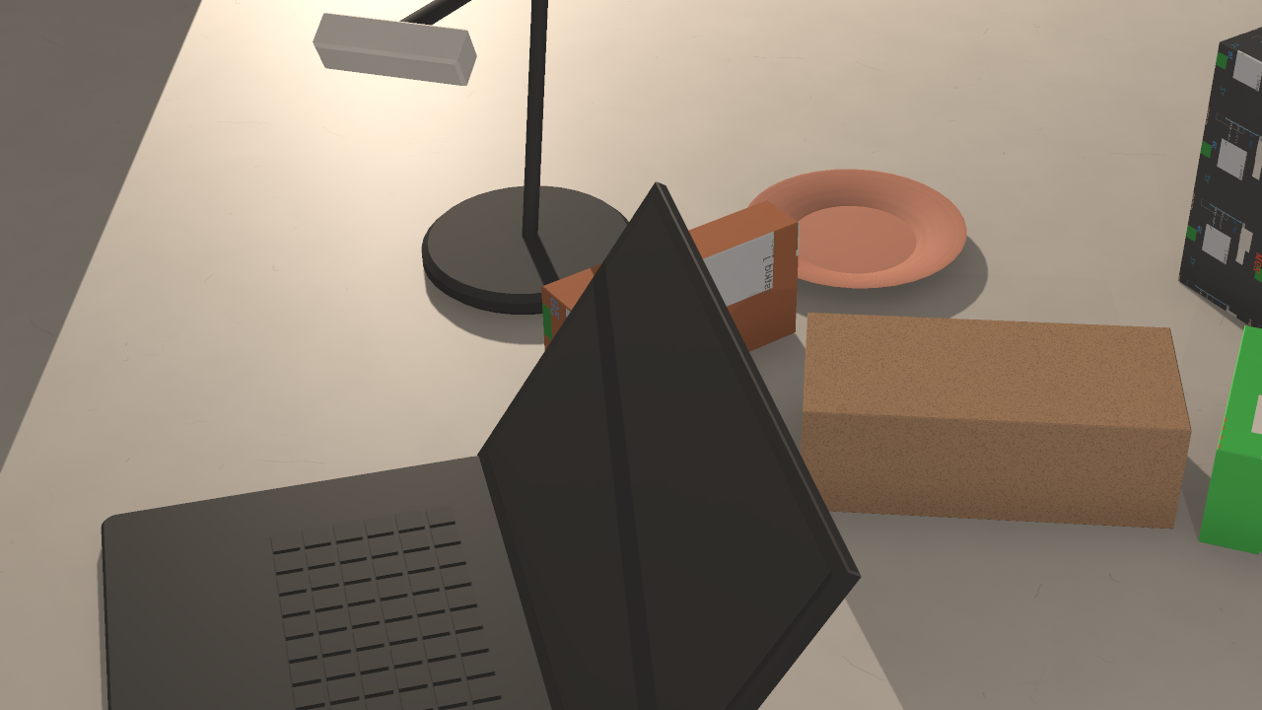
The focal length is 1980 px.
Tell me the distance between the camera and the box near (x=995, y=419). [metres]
~1.18 m.
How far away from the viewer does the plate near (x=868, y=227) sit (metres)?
~1.49 m.
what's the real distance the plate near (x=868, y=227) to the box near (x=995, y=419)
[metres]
~0.34 m.
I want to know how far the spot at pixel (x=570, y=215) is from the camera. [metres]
~1.49 m.
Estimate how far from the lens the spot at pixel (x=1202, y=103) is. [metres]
~1.65 m.
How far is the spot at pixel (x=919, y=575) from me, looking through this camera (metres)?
~1.19 m.
